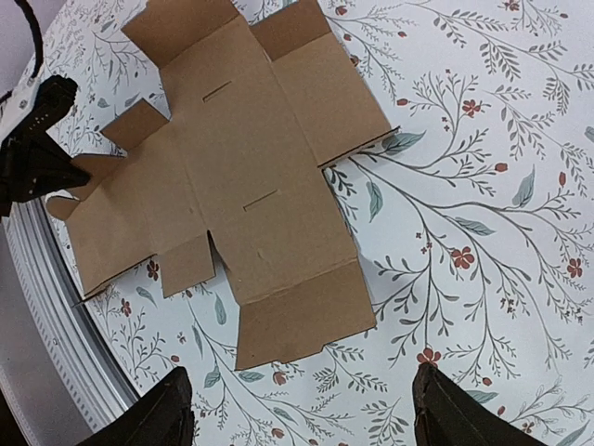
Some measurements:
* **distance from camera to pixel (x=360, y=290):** 7.6 inches
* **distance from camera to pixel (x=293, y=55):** 9.1 inches
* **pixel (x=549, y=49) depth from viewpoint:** 6.7 inches
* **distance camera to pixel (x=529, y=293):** 6.9 inches
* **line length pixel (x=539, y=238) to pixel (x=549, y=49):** 5.9 inches
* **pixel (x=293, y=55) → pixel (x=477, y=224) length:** 7.4 inches
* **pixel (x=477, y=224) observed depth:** 7.5 inches
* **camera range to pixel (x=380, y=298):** 8.3 inches
